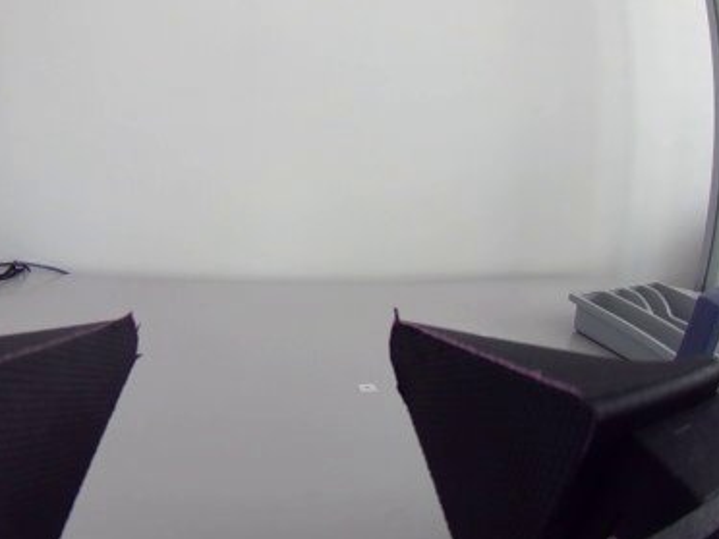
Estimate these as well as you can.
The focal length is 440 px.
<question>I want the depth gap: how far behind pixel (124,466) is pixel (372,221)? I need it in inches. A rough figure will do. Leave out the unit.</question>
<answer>21</answer>
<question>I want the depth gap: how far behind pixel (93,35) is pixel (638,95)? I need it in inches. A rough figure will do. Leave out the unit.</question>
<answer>14</answer>
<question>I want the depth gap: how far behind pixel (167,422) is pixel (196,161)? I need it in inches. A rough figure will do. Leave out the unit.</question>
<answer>14</answer>
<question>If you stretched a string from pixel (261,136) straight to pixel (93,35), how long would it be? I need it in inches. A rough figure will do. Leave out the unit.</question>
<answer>15</answer>
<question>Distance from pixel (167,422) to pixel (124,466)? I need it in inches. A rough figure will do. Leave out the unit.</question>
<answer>3</answer>
